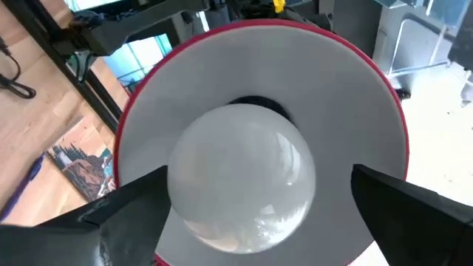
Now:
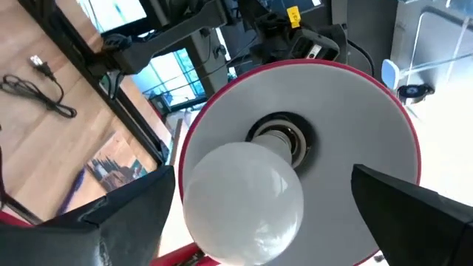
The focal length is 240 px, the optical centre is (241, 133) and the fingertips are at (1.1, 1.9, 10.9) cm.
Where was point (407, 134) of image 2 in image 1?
[398, 127]
